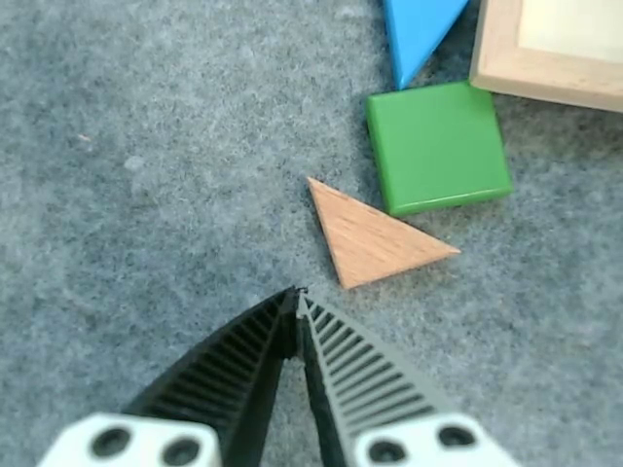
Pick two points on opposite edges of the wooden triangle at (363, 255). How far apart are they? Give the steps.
Actual size ≈ 2.4 cm
Edges: (347, 288), (384, 213)
Apparent size = √((384 - 347)² + (288 - 213)²) = 84 px
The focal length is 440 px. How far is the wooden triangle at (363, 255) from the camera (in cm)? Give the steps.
Distance from the camera = focal length × actual size / apparent size = 440 × 2.4 / 84 = 12.6 cm
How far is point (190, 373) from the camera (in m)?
0.09
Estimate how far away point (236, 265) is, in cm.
13.6
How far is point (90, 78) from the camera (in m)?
0.14
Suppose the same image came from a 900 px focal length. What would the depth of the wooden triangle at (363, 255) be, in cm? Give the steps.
Distance from the camera = focal length × actual size / apparent size = 900 × 2.4 / 84 = 25.7 cm
